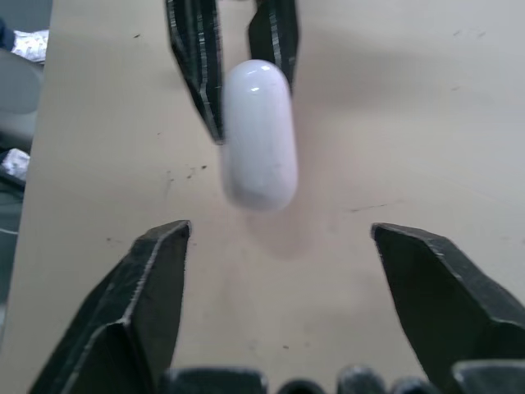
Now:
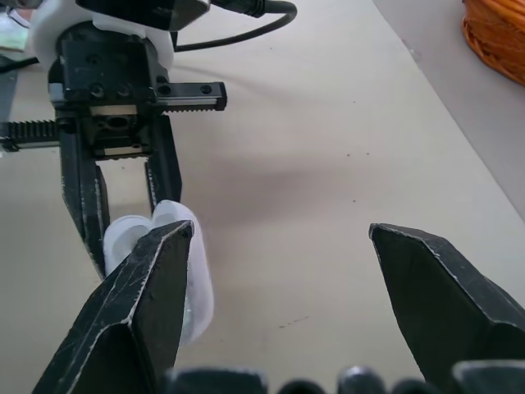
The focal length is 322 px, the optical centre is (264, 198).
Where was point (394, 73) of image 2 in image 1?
out of view
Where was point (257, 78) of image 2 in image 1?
out of view
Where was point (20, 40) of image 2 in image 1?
out of view
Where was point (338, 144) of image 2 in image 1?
[452, 22]
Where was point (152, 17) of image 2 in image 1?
moved
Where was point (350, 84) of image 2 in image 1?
out of view
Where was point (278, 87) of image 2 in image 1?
out of view
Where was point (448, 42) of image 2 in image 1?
out of view
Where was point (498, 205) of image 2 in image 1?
out of view
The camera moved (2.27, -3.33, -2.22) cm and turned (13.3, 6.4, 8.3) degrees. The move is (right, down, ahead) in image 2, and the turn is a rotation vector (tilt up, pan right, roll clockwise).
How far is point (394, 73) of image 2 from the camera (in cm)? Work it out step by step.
Match in image 1: out of view, so can't triangulate
Depth by eye ≈ 32.8 cm
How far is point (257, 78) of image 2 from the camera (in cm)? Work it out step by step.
Match in image 1: out of view, so can't triangulate
Depth by eye ≈ 28.9 cm
